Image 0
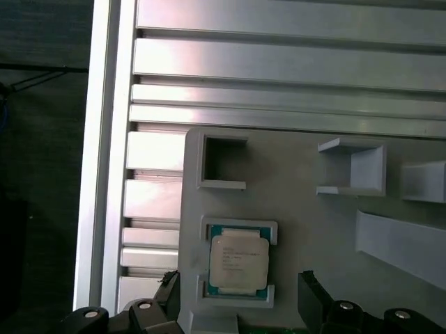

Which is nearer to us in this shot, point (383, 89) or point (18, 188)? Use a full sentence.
Point (383, 89) and point (18, 188) differ in depth, and the closer of them is point (383, 89).
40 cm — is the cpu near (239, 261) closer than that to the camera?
Yes
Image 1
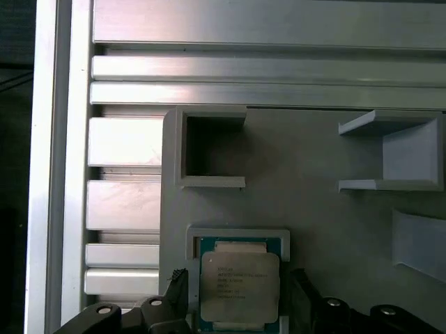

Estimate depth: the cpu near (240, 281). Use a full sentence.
The range from the camera to the cpu near (240, 281) is 14.9 cm.
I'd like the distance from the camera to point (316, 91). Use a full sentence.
Point (316, 91) is at a depth of 17.6 cm.
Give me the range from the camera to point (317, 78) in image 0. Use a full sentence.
Seen from the camera, point (317, 78) in image 0 lies at a depth of 23.1 cm.
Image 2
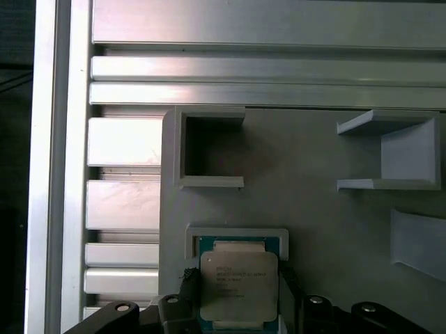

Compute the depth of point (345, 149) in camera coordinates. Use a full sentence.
Measured from the camera, point (345, 149) is 16.9 cm away.
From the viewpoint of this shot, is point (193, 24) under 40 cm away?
Yes
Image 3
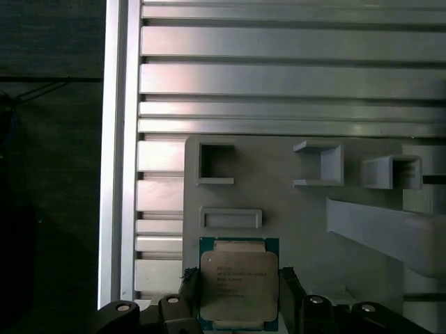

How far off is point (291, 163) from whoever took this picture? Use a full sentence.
Point (291, 163) has a depth from the camera of 27.3 cm.
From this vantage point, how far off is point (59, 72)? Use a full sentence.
The depth of point (59, 72) is 113.6 cm.
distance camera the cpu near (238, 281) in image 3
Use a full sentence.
The picture puts the cpu near (238, 281) in image 3 at a depth of 15.0 cm.
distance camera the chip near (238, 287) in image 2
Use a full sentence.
The estimated depth of the chip near (238, 287) in image 2 from the camera is 14.9 cm.
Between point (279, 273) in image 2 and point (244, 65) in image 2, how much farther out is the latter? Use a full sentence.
Point (244, 65) in image 2 is more remote from the camera than point (279, 273) in image 2 by 2.7 cm.
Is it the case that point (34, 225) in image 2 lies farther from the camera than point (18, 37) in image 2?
No
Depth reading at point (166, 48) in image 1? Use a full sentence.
Judging by eye, point (166, 48) in image 1 is 18.0 cm from the camera.
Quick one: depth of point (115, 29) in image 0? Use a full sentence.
The range from the camera to point (115, 29) in image 0 is 23.4 cm.
